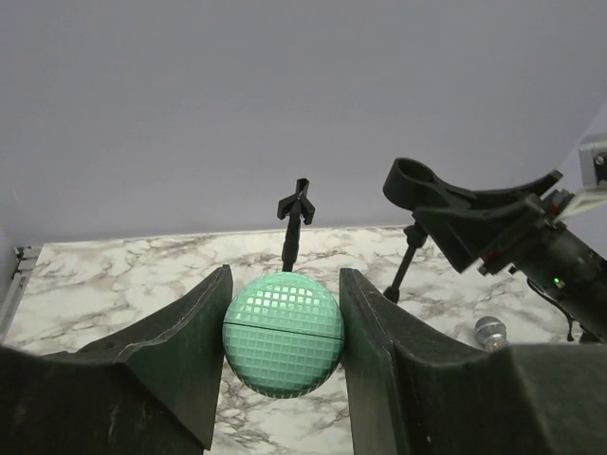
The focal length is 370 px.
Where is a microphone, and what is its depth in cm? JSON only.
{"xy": [489, 329], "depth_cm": 62.7}
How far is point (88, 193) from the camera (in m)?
0.657
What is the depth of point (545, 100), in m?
0.762
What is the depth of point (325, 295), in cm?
11.4
